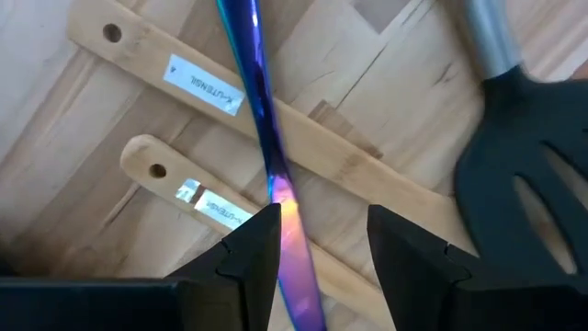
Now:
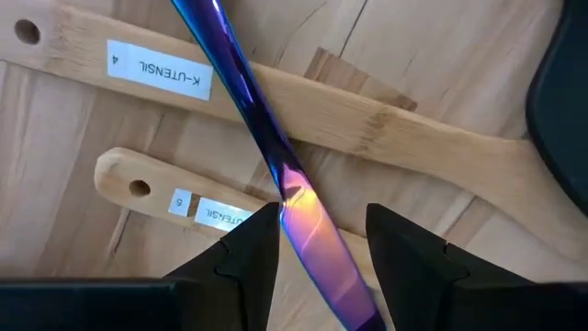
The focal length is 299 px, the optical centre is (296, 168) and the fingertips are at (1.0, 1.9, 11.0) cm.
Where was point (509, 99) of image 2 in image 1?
[444, 166]
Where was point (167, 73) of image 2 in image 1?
[210, 89]
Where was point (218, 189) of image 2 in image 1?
[220, 186]
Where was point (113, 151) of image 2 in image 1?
[144, 136]
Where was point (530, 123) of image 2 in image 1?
[455, 186]
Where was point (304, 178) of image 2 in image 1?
[291, 191]
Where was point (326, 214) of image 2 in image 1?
[301, 223]
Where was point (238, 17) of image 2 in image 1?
[272, 64]
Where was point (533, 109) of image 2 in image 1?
[457, 176]
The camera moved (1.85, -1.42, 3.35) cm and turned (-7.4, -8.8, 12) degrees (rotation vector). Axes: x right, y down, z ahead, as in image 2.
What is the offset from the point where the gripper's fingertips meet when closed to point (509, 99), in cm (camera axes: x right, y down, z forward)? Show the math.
In image 1: (444, 166)
Lens distortion: small
With the camera's turn undone = (444, 166) rotated by (7.4, 8.8, -12) degrees = (501, 86)
Parallax in y = 86 - 99 = -13 px
Pixels from centre = 86 - 168 = -82 px
Depth = (focal length * move down - pixels from centre * move ahead) / parallax = (299 * (-1.42) - (-82) * 3.35) / (-13) = (-424.58 - (-274.7)) / (-13) = -149.88 / (-13) = 11.5 cm
Right of the camera = (x - centre x) * depth / focal length = (509 - 296) * 11.5 / 299 = 8.2 cm
Down from the camera = (y - centre y) * depth / focal length = (99 - 168) * 11.5 / 299 = -2.7 cm
From the fingertips = (right, down, depth) - fingertips = (8.2, -2.7, 11.5) - (1.0, 1.9, 11.0) = (7.2, -4.6, 0.5) cm
Is that point where the fingertips would close? no
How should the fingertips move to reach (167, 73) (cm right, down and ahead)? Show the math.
In image 1: (210, 89)
Lens distortion: small
With the camera's turn undone = (210, 89) rotated by (7.4, 8.8, -12) degrees = (237, 65)
Parallax in x = 237 - 167 = 70 px
Pixels from centre = 237 - 296 = -59 px
Depth = (focal length * move right - pixels from centre * move ahead) / parallax = (299 * 1.85 - (-59) * 3.35) / 70 = (553.15 - (-197.65)) / 70 = 750.8 / 70 = 10.7 cm
Right of the camera = (x - centre x) * depth / focal length = (167 - 296) * 10.7 / 299 = -4.6 cm
Down from the camera = (y - centre y) * depth / focal length = (73 - 168) * 10.7 / 299 = -3.4 cm
From the fingertips = (right, down, depth) - fingertips = (-4.6, -3.4, 10.7) - (1.0, 1.9, 11.0) = (-5.6, -5.3, -0.3) cm
Is that point where the fingertips would close? no
